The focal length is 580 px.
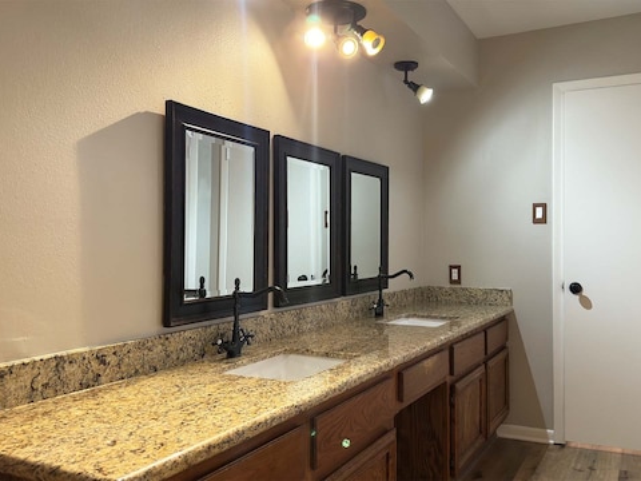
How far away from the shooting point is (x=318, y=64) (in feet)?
8.64

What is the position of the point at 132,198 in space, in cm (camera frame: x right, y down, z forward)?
(-54, -12, 168)

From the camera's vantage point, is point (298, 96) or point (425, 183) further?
point (425, 183)

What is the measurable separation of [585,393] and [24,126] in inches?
126

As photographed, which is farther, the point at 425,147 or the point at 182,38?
the point at 425,147

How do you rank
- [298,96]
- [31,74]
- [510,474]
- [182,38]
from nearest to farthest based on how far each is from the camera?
[31,74]
[182,38]
[298,96]
[510,474]

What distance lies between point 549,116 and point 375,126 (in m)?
1.11

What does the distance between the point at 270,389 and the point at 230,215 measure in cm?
76

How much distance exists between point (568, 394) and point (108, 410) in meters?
2.89

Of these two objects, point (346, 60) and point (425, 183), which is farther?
point (425, 183)

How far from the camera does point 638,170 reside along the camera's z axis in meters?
3.24

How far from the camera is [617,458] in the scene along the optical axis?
3.17m

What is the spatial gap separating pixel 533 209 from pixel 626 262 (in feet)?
1.95

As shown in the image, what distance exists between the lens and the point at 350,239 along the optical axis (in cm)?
289

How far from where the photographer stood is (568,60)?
135 inches

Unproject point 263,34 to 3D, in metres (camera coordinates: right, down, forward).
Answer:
(-0.22, -0.80, 2.26)

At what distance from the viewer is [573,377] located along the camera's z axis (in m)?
3.39

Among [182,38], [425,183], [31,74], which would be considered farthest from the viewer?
[425,183]

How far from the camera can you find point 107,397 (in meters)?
1.43

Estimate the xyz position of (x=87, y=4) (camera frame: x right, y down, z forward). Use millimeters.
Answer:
(-614, -622, 1551)

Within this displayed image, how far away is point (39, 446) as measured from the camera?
1.08m

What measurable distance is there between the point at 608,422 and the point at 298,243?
218 cm

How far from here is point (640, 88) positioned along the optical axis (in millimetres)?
3244
